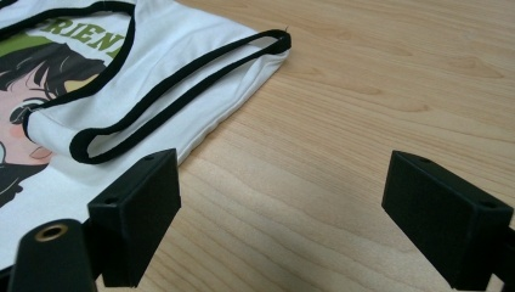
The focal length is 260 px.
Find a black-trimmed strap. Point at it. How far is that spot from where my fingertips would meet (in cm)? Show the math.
Where the fingertips would meet: pixel (277, 166), depth ≈ 11.2 cm
Black-trimmed strap: pixel (83, 139), depth ≈ 14.8 cm
Forward = object depth - fingertip depth = 14.8 - 11.2 = 3.6 cm
Right of the fingertips ≈ -10.7 cm
Down from the fingertips ≈ -1.2 cm
Straight-line distance = √(forward² + right² + down²) = √(3.6² + (-10.7)² + (-1.2)²) = 11.4 cm
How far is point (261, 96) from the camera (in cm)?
19.4
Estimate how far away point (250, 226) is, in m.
0.138
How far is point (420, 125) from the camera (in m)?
0.176
